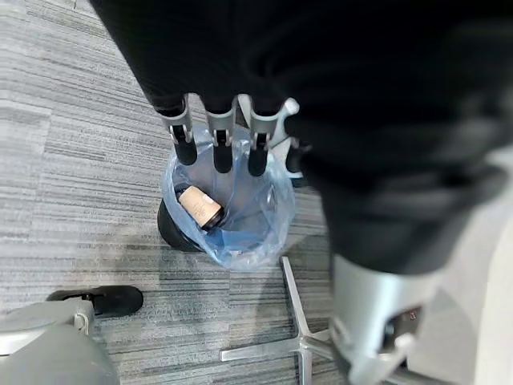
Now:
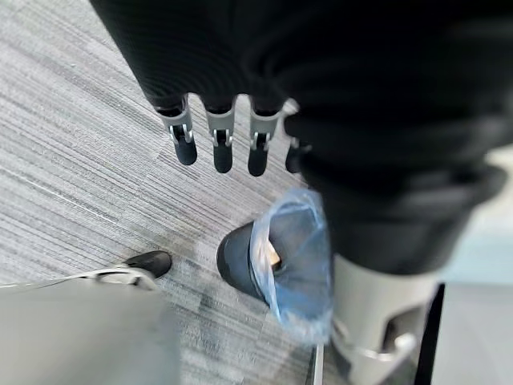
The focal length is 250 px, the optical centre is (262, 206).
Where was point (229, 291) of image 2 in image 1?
[186, 256]
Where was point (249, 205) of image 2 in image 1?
hidden
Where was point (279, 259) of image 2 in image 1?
[220, 206]
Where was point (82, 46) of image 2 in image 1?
out of view
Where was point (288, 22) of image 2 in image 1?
on the gripper
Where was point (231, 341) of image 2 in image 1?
[204, 300]
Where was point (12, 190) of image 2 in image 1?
out of view
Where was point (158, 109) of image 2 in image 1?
on the gripper
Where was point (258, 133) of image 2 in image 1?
on the gripper
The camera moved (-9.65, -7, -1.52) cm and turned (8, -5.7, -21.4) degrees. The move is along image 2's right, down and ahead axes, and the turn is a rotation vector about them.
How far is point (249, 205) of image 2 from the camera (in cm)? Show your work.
Same point in image 1: hidden, so can't triangulate
Depth ≈ 69.1 cm
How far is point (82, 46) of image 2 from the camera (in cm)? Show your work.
Same point in image 1: out of view, so can't triangulate
Depth ≈ 57.2 cm
